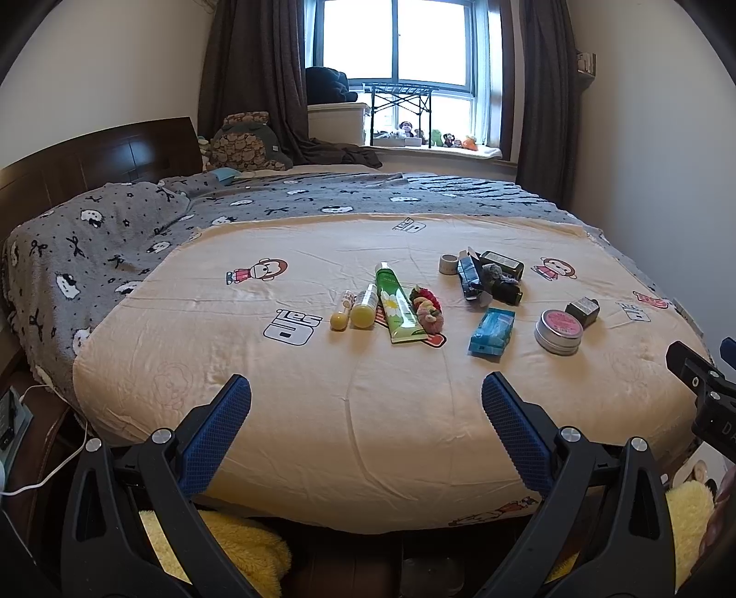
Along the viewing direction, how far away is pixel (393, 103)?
191.1 cm

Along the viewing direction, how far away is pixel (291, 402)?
26.3 cm

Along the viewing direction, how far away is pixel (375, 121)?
210.2 cm

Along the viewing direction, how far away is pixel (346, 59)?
183.8 cm

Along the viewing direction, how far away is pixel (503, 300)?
40.2 cm

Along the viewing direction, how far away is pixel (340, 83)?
155.2 cm

